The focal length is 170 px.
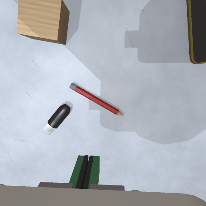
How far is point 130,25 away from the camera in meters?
0.226

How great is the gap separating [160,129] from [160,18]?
0.153m

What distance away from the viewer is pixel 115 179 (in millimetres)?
277

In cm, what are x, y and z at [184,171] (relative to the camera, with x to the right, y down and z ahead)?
(12.9, 10.8, 27.5)

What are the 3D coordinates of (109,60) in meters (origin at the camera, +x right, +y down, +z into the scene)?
(0.008, -0.057, 0.235)

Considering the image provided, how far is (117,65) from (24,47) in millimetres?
126

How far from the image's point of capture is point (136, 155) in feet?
0.879

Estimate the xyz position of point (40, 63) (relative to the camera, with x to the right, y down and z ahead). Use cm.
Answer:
(-8.4, -5.4, 23.5)

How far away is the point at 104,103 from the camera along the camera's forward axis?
24.1cm

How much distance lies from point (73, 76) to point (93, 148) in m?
0.112

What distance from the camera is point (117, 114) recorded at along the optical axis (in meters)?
0.245

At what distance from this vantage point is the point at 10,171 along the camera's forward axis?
0.888ft

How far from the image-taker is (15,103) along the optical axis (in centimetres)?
24.7

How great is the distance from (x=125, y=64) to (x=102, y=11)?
73mm

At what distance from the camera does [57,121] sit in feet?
0.782

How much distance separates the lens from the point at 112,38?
229 millimetres
